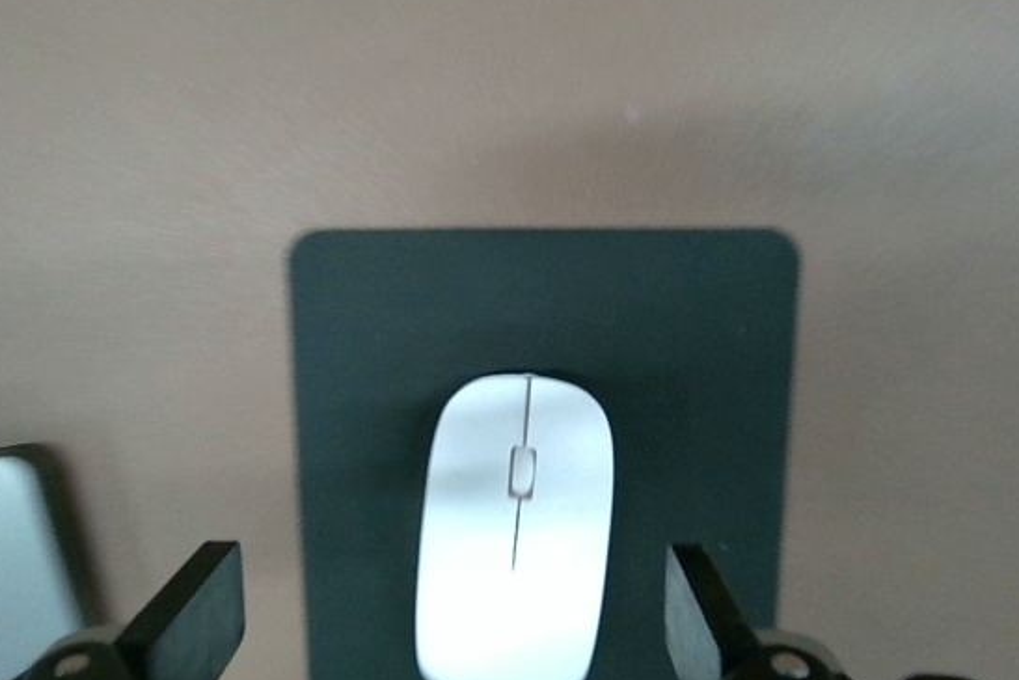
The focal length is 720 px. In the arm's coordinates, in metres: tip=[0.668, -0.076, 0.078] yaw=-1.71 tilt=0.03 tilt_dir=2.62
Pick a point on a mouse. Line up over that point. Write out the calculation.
Mouse: pixel (520, 464)
Going straight down, the gripper lands at: (467, 495)
Offset right in the picture ~ 0.016 m
Offset up in the picture ~ 0.009 m
Picture right, in the arm's axes = (cos(yaw), sin(yaw)) = (cos(-1.71), sin(-1.71)) = (-0.139, -0.990)
Picture up, in the arm's axes = (-sin(yaw), cos(yaw)) = (0.990, -0.139)
Move = offset right * picture right + offset up * picture up = 0.016 * (-0.139, -0.990) + 0.009 * (0.990, -0.139) = (0.007, -0.017) m
Goal = tip + move = (0.668, -0.076) + (0.007, -0.017) = (0.675, -0.093) m
Distance to move = sqrt(0.007**2 + (-0.017)**2) = 0.018 m
Lined up before moving (within 0.02 m)? 0.018 < 0.02, so yes
